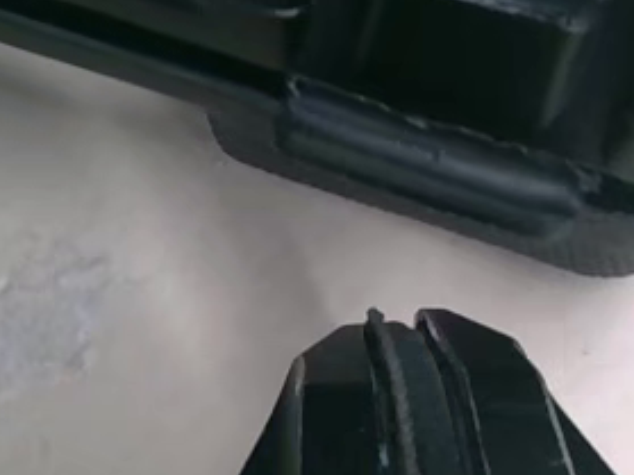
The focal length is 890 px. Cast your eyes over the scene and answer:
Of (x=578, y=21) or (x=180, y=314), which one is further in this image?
(x=180, y=314)

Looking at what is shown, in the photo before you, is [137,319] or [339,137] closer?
[339,137]

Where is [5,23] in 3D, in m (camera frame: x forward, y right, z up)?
(0.101, -0.035, 0.024)

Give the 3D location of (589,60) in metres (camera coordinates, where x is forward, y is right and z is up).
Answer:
(0.076, 0.023, 0.015)

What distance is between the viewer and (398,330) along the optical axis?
0.083 m

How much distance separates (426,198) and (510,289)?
0.101ft

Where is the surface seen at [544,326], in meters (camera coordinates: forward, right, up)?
(0.116, 0.029, -0.012)

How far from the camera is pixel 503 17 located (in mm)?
75

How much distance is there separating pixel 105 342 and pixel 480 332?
2.16 inches

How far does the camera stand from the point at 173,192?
0.406 feet

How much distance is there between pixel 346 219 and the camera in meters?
0.121

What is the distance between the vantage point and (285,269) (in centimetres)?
12.0

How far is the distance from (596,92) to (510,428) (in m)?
0.031

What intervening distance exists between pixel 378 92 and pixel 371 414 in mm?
32

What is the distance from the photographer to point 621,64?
76 millimetres

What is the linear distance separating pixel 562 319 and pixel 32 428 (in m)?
0.069

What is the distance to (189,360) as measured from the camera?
116 millimetres

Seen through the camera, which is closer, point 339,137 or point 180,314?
point 339,137

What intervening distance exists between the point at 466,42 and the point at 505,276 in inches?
1.87

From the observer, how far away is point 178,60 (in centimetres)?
9.6

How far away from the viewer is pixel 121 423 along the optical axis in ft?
0.371
